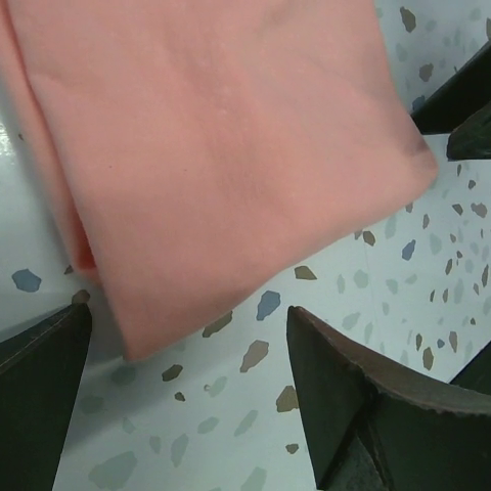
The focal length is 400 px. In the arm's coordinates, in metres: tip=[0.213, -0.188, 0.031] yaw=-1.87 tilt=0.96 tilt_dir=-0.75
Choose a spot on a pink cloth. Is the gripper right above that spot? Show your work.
Pink cloth: at (213, 138)
Where the gripper would land: (187, 314)
Error right in the picture ≈ 0.009 m
Error up in the picture ≈ 0.067 m
Picture right, in the arm's axes = (cos(yaw), sin(yaw)) = (cos(-1.87), sin(-1.87)) = (-0.295, -0.956)
Picture up, in the arm's axes = (-sin(yaw), cos(yaw)) = (0.956, -0.295)
Move = error right × picture right + error up × picture up = 0.009 × (-0.295, -0.956) + 0.067 × (0.956, -0.295) = (0.061, -0.028) m
Goal = tip + move = (0.213, -0.188) + (0.061, -0.028) = (0.274, -0.216) m
Length of the move = √(0.061² + (-0.028)²) = 0.067 m
Lined up (within 0.02 m)? 0.067 ≥ 0.02, so no
